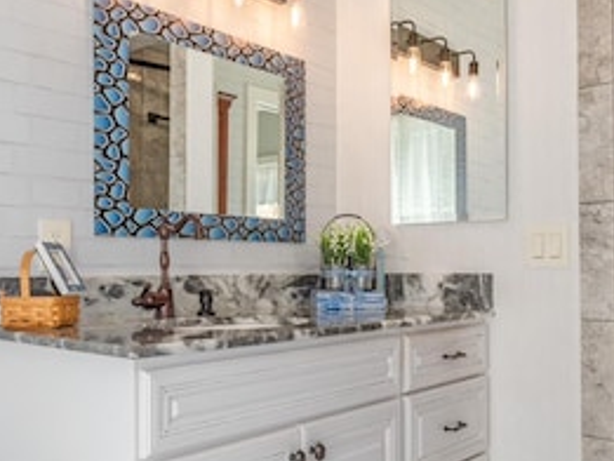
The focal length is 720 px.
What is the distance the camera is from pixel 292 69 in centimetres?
248

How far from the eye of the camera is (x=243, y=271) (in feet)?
7.41

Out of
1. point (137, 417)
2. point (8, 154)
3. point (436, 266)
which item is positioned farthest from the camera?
point (436, 266)

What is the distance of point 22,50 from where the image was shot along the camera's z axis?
5.61 ft

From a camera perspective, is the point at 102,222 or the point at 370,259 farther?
the point at 370,259

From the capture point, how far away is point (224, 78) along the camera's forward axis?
7.34 ft

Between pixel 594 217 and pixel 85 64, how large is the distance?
1454mm

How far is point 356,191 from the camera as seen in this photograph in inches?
103

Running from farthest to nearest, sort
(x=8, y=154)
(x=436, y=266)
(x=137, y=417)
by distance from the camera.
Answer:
1. (x=436, y=266)
2. (x=8, y=154)
3. (x=137, y=417)

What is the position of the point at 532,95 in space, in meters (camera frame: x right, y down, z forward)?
(0.68, -0.41, 2.23)

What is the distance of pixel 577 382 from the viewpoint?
2.09m

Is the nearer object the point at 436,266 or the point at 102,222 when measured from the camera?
the point at 102,222

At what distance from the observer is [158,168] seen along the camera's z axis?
6.57 feet

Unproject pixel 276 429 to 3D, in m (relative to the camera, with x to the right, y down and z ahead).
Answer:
(-0.07, 0.42, 1.50)

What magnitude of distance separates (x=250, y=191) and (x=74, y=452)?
1129 millimetres

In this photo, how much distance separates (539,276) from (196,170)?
1.08m

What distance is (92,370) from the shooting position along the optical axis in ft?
4.33

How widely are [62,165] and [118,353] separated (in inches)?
28.1

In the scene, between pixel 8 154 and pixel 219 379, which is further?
pixel 8 154

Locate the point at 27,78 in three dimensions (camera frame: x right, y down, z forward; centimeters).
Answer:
(-68, -36, 171)

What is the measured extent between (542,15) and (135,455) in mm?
1756

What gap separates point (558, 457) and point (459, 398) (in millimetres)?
345

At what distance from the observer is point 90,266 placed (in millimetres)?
1822
